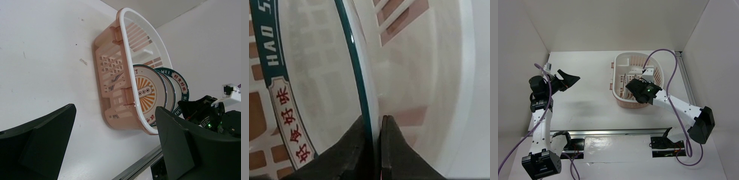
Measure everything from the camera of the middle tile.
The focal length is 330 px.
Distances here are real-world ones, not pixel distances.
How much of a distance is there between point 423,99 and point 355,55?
0.124 metres

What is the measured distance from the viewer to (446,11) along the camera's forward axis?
22.0cm

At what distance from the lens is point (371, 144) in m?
0.120

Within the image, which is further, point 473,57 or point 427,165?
point 473,57

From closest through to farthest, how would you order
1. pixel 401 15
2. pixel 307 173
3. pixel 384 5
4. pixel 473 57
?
pixel 307 173 → pixel 473 57 → pixel 401 15 → pixel 384 5

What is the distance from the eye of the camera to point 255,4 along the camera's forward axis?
0.216 metres

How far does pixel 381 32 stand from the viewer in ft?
1.071

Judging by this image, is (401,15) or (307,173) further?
(401,15)

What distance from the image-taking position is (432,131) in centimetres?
20.5

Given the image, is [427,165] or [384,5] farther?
[384,5]

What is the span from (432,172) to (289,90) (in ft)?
0.542

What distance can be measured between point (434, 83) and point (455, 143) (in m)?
0.053

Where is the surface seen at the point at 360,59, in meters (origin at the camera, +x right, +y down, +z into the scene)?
(-0.003, -0.011, 0.118)

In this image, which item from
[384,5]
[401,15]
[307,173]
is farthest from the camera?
[384,5]

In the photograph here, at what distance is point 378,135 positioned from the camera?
0.122 meters

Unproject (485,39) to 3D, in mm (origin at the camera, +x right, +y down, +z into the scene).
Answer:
(147, -64, 402)

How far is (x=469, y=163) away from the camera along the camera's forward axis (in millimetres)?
368

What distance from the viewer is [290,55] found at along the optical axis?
223mm

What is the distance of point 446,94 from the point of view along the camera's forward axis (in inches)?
8.13

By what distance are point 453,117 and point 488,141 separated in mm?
214

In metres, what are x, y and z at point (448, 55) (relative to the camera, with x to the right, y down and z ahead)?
(0.053, -0.023, 0.214)

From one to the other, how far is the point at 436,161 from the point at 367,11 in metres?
0.204

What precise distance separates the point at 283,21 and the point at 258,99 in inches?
4.73
